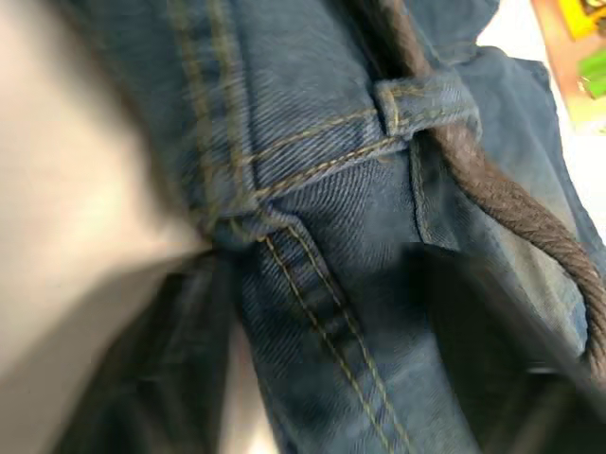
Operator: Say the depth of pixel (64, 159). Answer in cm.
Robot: About 7.5 cm.
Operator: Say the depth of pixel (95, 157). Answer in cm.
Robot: About 7.9 cm.
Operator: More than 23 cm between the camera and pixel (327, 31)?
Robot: Nope.
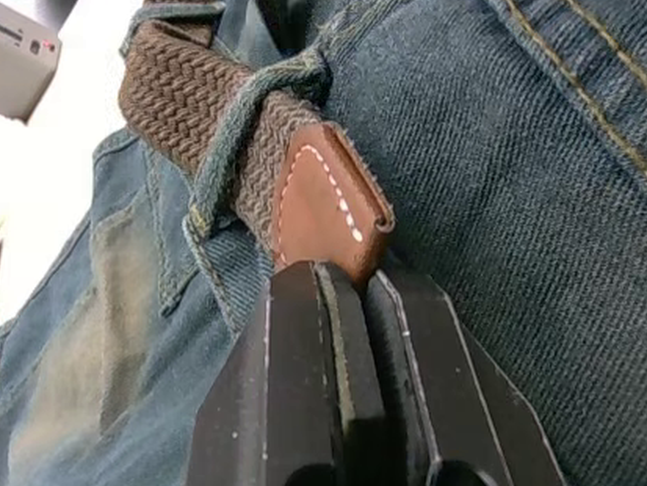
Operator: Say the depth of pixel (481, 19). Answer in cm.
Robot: About 10.6 cm.
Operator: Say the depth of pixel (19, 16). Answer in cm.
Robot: About 65.1 cm.
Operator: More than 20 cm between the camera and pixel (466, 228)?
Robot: Nope.
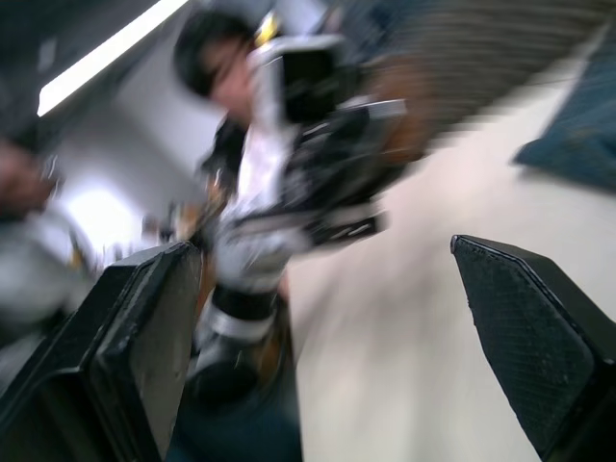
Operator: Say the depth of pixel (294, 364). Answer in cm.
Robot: About 38.7 cm.
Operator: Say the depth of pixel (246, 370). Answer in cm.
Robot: About 32.3 cm.
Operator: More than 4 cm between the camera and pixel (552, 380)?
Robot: Yep.
